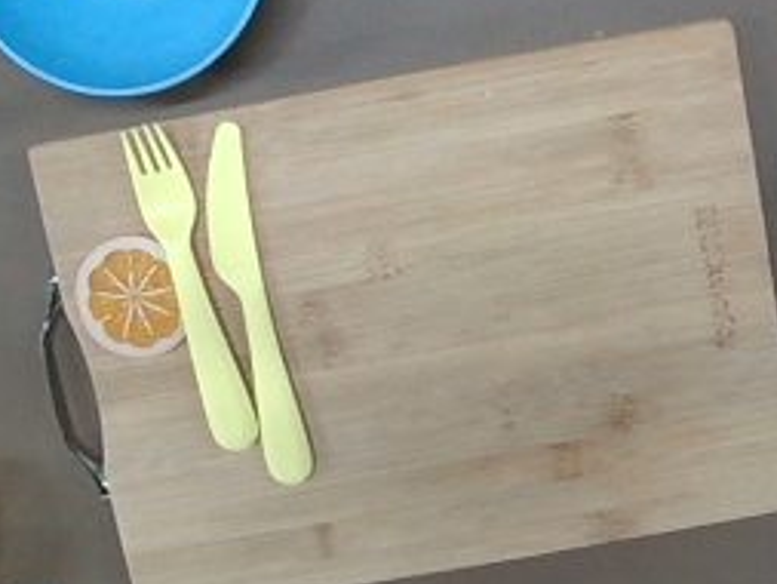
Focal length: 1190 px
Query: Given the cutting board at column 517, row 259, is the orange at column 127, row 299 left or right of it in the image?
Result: left
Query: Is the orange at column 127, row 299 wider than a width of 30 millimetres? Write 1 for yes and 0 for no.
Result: 1
